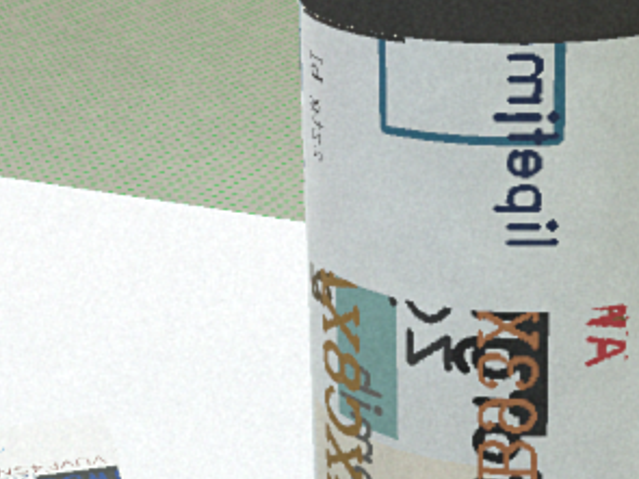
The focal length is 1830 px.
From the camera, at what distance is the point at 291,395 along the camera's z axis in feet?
1.82

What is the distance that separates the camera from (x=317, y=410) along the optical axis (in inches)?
15.25

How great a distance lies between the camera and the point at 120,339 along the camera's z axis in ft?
1.96

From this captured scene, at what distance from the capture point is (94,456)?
1.472 ft

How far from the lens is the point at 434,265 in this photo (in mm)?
345

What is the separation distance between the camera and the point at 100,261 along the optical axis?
26.17 inches
